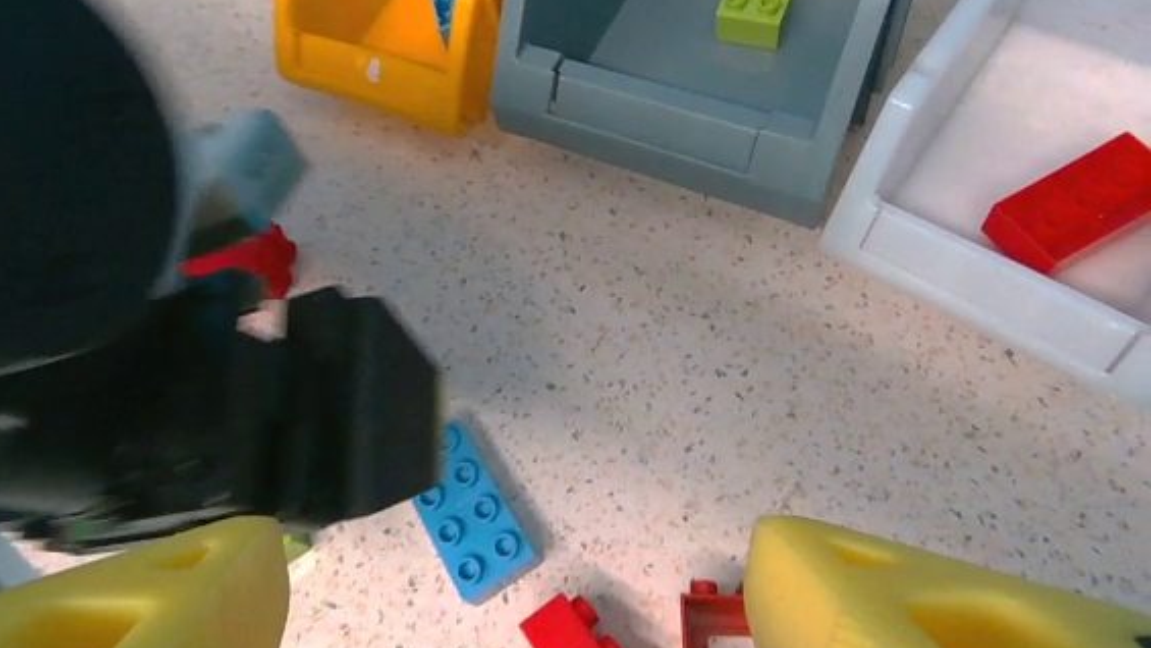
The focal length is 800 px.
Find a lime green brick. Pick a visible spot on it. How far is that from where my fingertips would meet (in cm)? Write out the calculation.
Where the fingertips would meet: pixel (513, 555), depth ≈ 9.3 cm
Lime green brick: pixel (754, 5), depth ≈ 39.2 cm
Ahead = object depth − fingertip depth = 39.2 − 9.3 = 29.9 cm
Right of the fingertips ≈ 12.3 cm
Down from the fingertips ≈ -16.0 cm
Straight-line distance = √(ahead² + right² + down²) = √(29.9² + 12.3² + (-16.0)²) = 36.1 cm
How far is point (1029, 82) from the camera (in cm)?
36.2
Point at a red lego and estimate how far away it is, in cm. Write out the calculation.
Location: (1094, 198)
Opposite edges: (1056, 172), (1097, 245)
Size in the image = √((1097 − 1056)² + (245 − 172)²) = 84 px
Physical size ≈ 3.2 cm
Distance = focal length × physical size ÷ size in the image = 800 × 3.2 ÷ 84 = 30.5 cm
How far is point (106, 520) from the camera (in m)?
0.190
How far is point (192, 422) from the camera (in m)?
0.184
